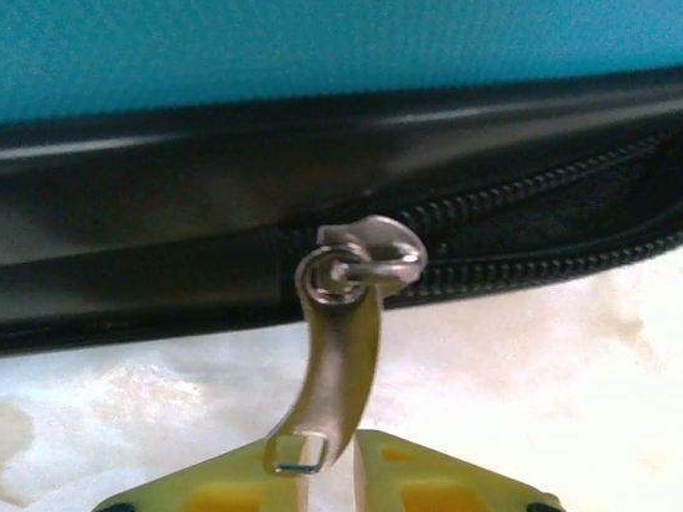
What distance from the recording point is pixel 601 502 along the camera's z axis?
164mm

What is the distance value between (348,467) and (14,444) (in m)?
0.097

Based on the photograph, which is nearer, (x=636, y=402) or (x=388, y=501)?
(x=388, y=501)

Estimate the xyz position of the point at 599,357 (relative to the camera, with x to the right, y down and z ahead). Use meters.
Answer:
(0.093, 0.037, 0.175)

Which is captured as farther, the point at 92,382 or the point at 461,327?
the point at 461,327

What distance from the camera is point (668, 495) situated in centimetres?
17.0

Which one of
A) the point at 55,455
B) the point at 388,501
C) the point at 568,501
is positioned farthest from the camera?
the point at 568,501

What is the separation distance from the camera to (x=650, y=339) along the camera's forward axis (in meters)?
0.181

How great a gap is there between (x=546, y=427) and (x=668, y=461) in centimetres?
4.9

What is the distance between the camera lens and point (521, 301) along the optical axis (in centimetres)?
17.4

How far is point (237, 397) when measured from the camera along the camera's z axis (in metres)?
0.148

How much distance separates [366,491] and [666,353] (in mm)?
163

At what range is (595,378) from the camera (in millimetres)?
173

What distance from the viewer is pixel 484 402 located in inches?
6.43

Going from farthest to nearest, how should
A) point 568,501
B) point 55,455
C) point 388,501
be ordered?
point 568,501, point 55,455, point 388,501

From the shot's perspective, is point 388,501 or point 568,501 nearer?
point 388,501

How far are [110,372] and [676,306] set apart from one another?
7.94 inches

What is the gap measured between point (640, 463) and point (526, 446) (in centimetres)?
4.4

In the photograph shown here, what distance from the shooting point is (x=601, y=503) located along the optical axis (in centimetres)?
16.4

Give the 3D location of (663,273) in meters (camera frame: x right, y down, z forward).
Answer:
(0.124, 0.007, 0.188)

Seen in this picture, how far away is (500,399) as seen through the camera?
16.5 centimetres

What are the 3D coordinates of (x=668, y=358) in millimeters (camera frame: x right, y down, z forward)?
(121, 38, 181)
